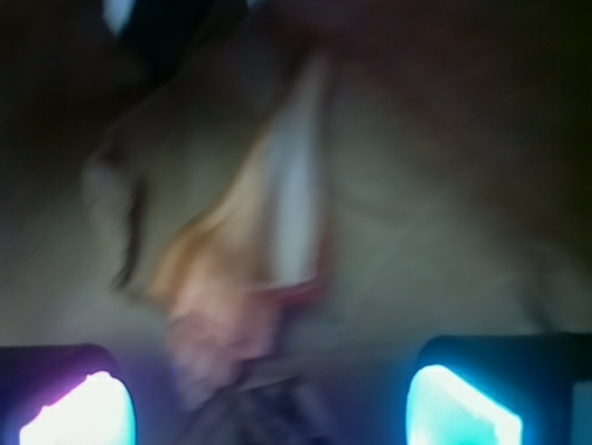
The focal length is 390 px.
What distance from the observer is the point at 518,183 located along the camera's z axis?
0.102 metres

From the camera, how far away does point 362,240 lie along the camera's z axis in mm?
102

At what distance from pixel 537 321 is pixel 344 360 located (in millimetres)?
52

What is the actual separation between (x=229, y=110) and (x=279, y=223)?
0.118ft

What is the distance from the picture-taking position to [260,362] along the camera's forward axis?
0.087m

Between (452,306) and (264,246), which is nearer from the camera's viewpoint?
(264,246)

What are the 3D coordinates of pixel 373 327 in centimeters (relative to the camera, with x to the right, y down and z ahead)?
(2.0, 2.6, 9.7)

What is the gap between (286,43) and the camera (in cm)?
9.3

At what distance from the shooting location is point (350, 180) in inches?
4.01

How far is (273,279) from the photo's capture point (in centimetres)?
7.3

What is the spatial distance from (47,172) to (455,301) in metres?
0.108

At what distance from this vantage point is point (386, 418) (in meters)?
0.089

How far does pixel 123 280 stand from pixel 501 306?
96 mm

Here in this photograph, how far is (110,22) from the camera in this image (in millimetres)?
90

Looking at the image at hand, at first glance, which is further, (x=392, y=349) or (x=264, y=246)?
(x=392, y=349)

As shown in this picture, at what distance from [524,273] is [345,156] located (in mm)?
55

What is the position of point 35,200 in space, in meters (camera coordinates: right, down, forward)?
(-0.063, -0.005, 0.086)

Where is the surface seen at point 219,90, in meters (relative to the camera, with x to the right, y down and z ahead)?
(-0.019, -0.033, 0.096)

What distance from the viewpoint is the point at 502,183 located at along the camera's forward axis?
103 millimetres
